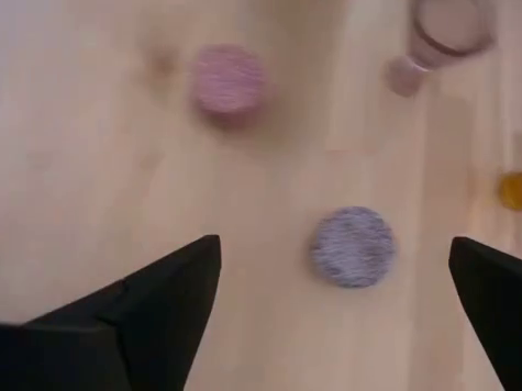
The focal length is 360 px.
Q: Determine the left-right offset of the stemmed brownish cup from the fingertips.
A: right 3.8 in
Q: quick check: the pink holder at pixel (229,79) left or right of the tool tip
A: left
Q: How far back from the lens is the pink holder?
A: 11.1 in
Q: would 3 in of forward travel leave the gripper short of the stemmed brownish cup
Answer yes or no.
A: yes
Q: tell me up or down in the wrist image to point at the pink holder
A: up
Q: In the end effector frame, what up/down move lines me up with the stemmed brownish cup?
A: up 3.1 in
